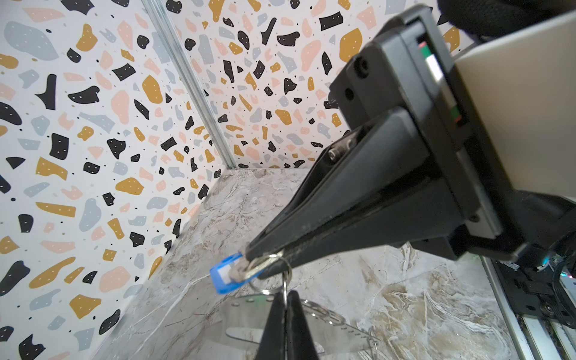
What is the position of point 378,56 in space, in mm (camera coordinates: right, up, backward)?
(33, 44, -71)

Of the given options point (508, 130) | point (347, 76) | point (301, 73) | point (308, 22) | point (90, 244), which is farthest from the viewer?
point (301, 73)

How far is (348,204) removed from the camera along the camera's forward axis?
76 millimetres

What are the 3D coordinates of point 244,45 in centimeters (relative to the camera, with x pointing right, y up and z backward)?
(-10.9, 37.2, -55.5)

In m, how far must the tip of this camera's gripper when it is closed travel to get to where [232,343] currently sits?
0.367

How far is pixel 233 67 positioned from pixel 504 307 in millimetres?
772

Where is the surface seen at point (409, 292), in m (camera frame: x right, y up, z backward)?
(0.227, -0.172, -0.364)

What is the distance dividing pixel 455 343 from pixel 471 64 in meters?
0.398

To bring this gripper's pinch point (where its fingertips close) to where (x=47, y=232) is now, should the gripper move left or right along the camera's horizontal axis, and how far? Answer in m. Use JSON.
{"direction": "left", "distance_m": 0.439}

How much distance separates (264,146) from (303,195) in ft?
2.223

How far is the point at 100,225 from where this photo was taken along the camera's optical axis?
449mm

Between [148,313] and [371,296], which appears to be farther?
[148,313]

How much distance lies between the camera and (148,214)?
0.549 m

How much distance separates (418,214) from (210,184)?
764 mm

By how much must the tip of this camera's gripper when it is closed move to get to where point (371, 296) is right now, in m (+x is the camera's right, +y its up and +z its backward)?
(0.164, -0.134, -0.279)

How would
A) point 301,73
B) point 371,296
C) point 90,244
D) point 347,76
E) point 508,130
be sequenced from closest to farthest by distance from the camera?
point 508,130
point 347,76
point 371,296
point 90,244
point 301,73

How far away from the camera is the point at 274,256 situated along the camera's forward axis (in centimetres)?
8.2

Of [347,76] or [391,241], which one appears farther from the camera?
[347,76]

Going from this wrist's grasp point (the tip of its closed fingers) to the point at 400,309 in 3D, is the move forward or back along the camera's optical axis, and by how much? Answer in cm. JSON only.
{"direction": "forward", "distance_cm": 25.5}

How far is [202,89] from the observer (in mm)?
673

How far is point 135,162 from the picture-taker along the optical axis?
1.696 ft

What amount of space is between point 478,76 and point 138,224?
0.649 metres

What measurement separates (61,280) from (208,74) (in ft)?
1.941

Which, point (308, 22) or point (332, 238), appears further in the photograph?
point (308, 22)

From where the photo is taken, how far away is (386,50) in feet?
0.225

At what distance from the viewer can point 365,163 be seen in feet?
0.240

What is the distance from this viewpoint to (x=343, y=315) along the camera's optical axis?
0.364 m
